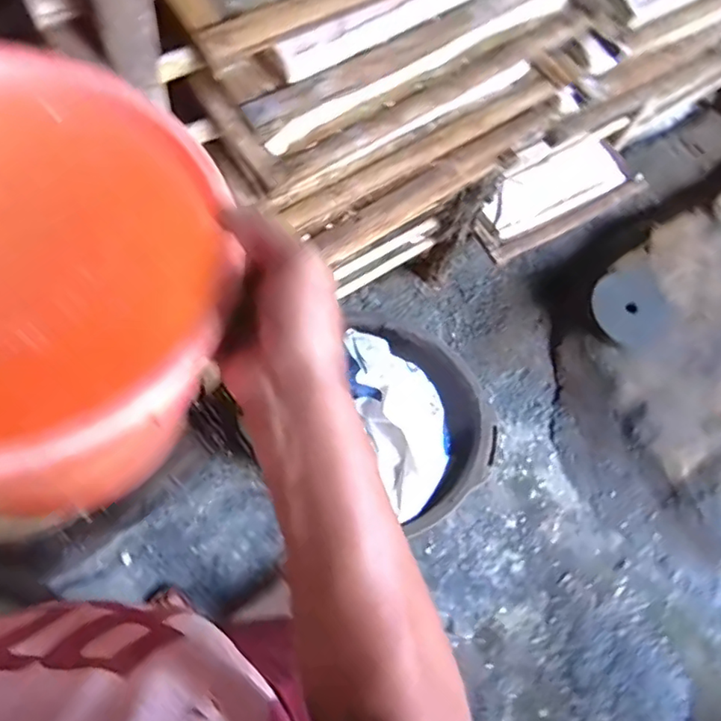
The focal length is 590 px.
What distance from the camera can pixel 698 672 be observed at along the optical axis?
1.345 meters

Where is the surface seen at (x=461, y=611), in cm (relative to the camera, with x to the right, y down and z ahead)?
(23.2, 57.7, 135.0)

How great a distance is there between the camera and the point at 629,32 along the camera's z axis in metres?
0.987

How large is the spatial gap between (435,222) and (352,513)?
112.5 cm

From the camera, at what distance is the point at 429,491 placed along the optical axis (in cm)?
120.7

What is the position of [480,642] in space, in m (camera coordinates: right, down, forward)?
(0.272, 0.636, 1.327)

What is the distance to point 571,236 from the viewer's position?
1.739 m

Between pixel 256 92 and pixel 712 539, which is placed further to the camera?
pixel 712 539

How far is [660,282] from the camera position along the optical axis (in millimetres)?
1610

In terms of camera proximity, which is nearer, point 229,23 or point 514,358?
point 229,23

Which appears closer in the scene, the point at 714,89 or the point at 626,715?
the point at 626,715

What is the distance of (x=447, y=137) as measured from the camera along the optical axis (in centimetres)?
88.3

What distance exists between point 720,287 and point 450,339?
2.441 ft

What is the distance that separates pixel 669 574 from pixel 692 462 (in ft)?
0.908

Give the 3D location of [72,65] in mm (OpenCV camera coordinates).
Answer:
(-189, -194, 385)

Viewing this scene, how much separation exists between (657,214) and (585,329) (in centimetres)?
48.6

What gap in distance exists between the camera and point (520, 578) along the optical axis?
1385 mm

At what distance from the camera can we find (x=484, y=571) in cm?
138.9

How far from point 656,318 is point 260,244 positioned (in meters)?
1.435

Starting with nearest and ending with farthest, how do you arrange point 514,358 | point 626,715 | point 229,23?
1. point 229,23
2. point 626,715
3. point 514,358

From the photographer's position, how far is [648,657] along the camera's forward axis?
1336mm

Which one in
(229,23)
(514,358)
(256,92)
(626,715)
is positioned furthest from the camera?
(514,358)

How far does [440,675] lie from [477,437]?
0.964m
